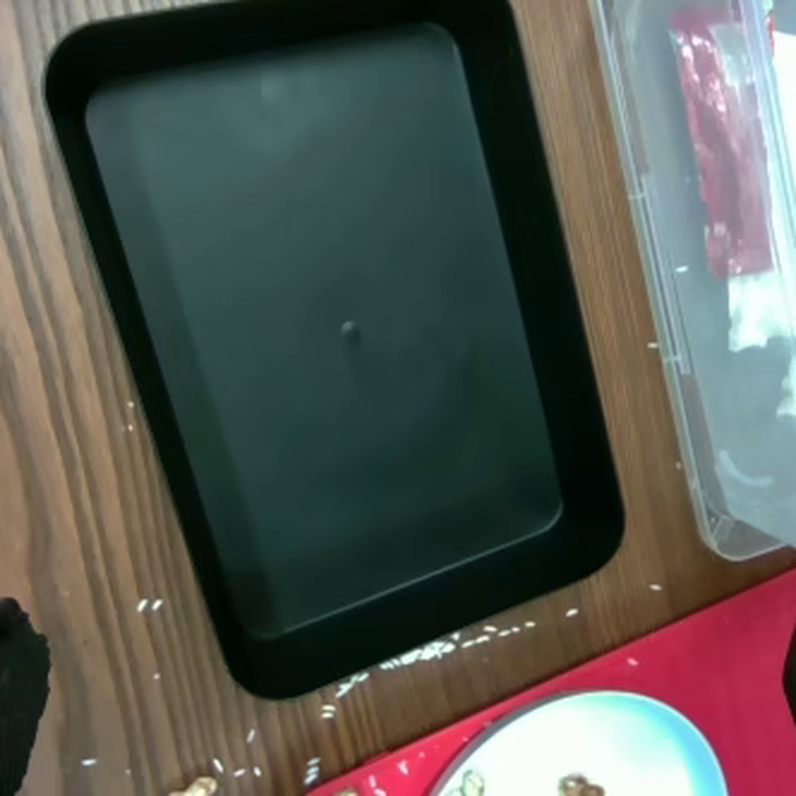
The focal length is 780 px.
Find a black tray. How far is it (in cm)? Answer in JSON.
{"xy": [300, 137], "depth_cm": 33.9}
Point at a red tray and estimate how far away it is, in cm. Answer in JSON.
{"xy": [706, 665], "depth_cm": 42.6}
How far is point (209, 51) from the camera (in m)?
0.320
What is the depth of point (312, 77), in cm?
33.9
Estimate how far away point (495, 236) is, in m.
0.369
